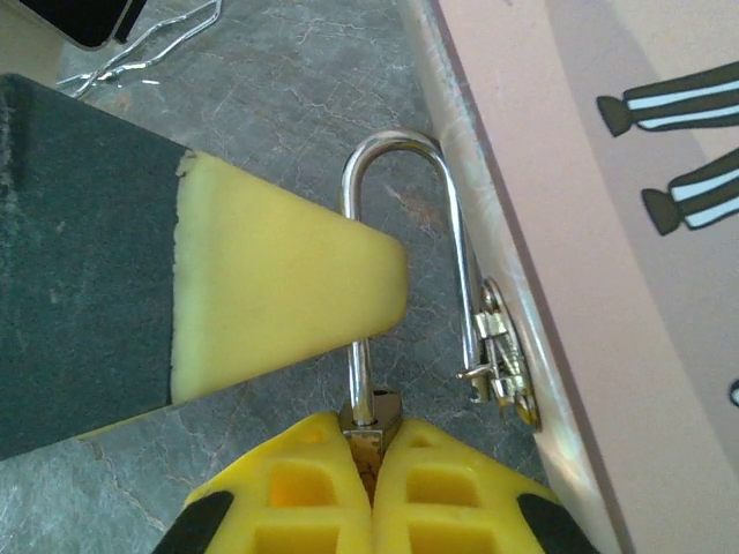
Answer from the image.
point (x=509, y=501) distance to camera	6 cm
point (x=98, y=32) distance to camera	11 cm
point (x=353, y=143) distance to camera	23 cm
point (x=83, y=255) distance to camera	6 cm
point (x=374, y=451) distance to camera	8 cm
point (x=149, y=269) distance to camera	6 cm
